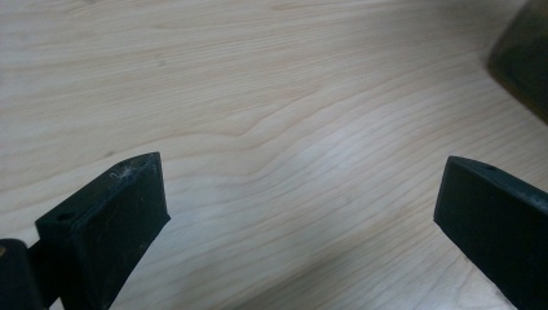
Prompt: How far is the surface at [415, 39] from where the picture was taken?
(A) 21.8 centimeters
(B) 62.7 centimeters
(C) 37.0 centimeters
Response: A

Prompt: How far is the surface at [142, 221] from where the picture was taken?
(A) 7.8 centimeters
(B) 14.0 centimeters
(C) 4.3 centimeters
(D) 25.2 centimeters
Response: A

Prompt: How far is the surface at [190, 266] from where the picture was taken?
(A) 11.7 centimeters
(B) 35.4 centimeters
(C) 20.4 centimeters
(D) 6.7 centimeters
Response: A

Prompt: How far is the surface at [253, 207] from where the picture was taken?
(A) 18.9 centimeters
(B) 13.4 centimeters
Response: B

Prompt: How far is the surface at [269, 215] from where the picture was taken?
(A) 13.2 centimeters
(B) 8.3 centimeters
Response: A

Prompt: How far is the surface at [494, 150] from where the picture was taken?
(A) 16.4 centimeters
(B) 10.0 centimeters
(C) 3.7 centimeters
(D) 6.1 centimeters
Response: A

